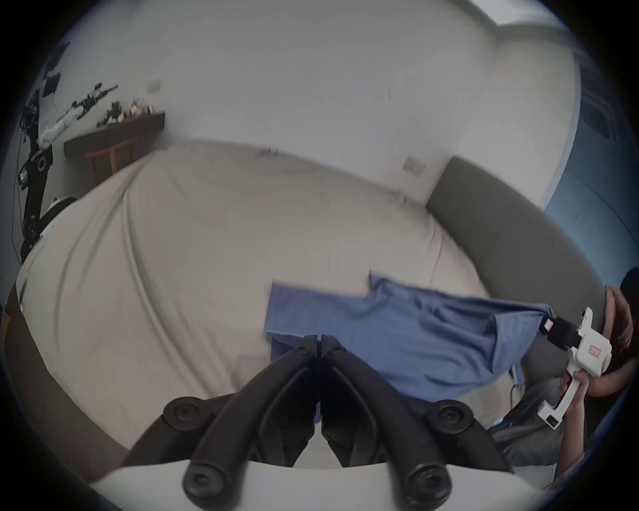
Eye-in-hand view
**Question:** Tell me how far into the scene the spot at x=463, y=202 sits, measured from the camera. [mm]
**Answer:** around 963 mm

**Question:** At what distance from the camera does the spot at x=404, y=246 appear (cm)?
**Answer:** around 79.1 cm

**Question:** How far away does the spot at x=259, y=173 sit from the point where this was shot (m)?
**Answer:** around 0.875 m

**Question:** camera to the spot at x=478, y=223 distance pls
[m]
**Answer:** around 0.828 m

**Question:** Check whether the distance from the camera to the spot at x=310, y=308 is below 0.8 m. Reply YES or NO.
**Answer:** YES

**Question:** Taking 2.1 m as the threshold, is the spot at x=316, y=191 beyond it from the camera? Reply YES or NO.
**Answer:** NO

